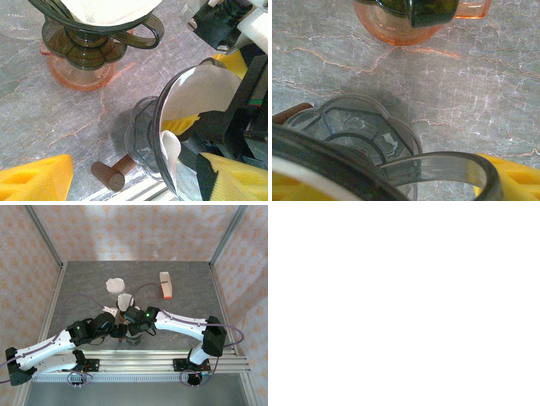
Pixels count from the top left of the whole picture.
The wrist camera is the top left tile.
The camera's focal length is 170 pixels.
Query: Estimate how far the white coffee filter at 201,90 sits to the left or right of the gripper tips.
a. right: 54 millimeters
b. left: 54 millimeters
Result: a. right: 54 millimeters
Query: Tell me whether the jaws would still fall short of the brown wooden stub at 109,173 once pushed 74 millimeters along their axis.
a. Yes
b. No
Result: b. No
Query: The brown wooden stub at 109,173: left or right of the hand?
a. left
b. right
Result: a. left
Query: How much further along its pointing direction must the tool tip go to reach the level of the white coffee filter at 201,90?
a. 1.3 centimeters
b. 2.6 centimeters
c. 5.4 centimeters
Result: c. 5.4 centimeters
